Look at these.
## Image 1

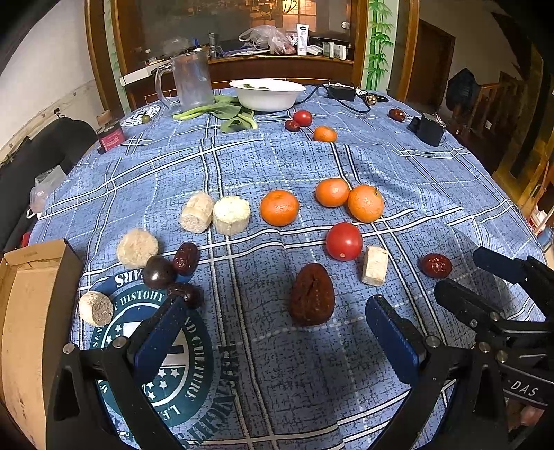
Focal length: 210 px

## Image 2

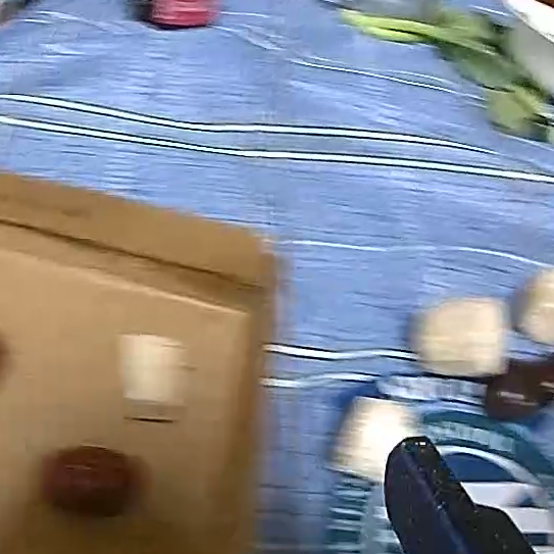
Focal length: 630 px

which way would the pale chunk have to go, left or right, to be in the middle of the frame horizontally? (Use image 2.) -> right
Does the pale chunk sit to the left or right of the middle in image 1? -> right
